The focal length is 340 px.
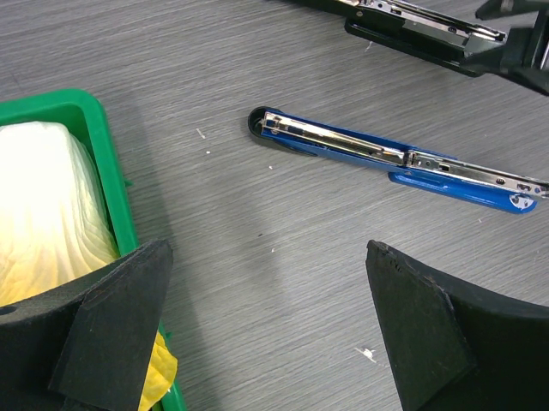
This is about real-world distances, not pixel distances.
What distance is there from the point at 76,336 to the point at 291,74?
28.3 centimetres

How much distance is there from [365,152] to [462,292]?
21.5 centimetres

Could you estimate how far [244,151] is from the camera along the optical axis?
296 millimetres

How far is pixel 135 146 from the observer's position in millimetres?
283

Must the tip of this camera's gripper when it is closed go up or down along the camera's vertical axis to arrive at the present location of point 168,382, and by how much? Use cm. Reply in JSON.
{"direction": "down", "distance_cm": 7.7}

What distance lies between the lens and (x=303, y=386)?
0.287 m

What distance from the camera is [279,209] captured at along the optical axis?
296mm

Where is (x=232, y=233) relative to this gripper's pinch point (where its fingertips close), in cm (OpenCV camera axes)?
(-3.3, 0.4, 14.0)

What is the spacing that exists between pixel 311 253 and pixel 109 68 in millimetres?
236

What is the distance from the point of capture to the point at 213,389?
27.7 centimetres

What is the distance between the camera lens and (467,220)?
321mm

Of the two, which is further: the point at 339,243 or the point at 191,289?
the point at 339,243

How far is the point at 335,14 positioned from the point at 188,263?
262 millimetres

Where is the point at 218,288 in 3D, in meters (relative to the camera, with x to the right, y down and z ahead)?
(-0.048, 0.069, 0.284)

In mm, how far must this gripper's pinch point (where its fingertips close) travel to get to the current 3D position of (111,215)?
125

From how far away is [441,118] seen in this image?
326mm

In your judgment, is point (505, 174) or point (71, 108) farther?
point (505, 174)

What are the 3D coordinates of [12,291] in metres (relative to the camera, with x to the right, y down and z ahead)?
(-0.145, 0.046, 0.183)

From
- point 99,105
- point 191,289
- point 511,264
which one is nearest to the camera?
point 99,105

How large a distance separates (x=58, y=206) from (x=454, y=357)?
218 millimetres

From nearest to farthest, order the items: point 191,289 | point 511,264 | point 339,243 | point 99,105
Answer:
point 99,105 → point 191,289 → point 339,243 → point 511,264

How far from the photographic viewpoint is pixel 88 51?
11.16 inches

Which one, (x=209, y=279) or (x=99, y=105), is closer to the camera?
(x=99, y=105)

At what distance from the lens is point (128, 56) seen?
288 mm

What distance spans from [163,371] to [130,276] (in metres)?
0.105

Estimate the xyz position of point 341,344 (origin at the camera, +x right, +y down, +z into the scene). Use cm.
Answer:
(5.8, 12.1, 29.5)

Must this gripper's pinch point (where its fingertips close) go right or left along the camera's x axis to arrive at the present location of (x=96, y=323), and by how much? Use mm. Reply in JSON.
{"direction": "left", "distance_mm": 43}
